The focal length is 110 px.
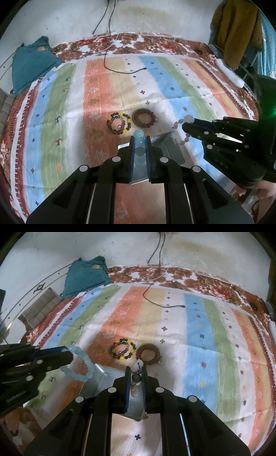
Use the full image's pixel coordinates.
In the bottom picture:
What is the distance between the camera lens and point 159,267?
718 mm

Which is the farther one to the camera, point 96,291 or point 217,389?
point 96,291

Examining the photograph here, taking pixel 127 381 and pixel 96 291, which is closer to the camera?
pixel 127 381

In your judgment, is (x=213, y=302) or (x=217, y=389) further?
(x=213, y=302)

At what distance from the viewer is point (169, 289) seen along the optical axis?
0.56m

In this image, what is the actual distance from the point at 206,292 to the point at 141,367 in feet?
2.44

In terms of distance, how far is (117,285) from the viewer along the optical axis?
2.028ft

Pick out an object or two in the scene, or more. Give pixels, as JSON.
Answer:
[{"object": "pale blue bead bracelet", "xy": [80, 364]}]

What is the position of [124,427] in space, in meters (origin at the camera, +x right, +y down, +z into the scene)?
(-0.032, 0.196, 0.193)

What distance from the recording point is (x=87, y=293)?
0.58m

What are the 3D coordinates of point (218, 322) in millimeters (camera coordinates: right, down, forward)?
(371, -104, 377)

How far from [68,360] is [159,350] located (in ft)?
0.84

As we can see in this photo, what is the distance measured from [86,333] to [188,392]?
1.298 ft

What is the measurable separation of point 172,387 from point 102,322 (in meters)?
0.35

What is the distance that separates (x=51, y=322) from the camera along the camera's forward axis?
0.47 m

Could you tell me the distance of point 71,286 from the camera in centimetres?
62.8

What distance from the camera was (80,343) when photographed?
353 mm

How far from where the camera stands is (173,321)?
388mm
